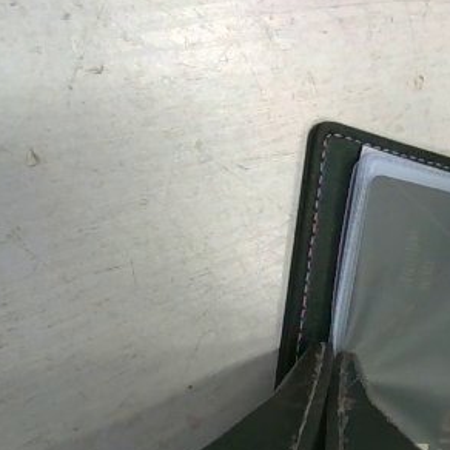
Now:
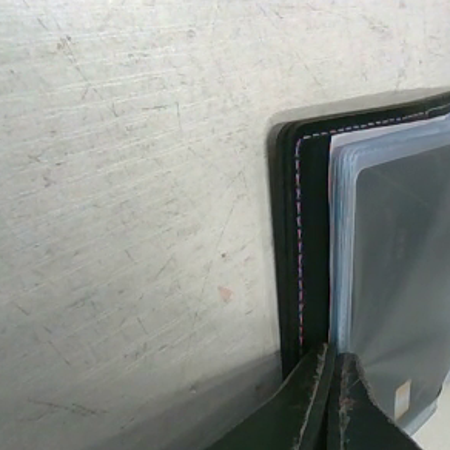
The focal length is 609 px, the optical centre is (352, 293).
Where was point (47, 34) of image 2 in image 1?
out of view
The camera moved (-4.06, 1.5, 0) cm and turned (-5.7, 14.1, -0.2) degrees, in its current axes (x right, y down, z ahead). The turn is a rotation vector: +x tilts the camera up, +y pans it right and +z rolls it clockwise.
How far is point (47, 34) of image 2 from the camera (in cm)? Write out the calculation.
Match in image 1: out of view, so can't triangulate
Estimated depth ≈ 8.2 cm
